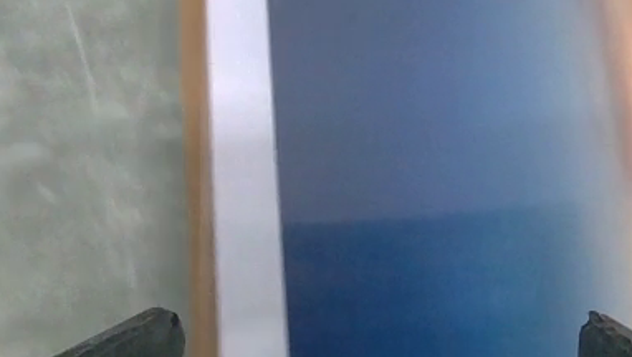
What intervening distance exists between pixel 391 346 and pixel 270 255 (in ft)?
0.130

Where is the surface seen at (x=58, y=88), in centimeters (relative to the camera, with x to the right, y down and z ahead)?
(-6.9, -2.4, 20.7)

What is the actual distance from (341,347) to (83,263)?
0.231 feet

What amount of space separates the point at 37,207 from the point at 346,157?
0.269ft

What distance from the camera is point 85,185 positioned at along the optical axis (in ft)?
0.652

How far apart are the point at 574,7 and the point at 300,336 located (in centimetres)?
12.7

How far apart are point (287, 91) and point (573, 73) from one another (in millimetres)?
84

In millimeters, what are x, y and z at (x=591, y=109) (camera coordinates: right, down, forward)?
(81, -20, 203)

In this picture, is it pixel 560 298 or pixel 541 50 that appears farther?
pixel 541 50

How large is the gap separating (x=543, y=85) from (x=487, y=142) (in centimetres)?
2.6

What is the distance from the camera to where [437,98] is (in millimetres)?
203

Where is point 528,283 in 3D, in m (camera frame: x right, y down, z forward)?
(0.058, 0.028, 0.188)

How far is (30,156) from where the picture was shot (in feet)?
0.659

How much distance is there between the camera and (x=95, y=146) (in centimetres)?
20.2

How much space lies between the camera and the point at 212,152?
198 millimetres

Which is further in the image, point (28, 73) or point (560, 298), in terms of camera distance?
point (28, 73)

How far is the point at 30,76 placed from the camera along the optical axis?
208mm

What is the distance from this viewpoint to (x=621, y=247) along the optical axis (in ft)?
0.625

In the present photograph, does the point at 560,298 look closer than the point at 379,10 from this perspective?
Yes

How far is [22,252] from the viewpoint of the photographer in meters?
0.193

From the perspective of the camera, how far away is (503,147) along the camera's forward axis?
19.9 cm
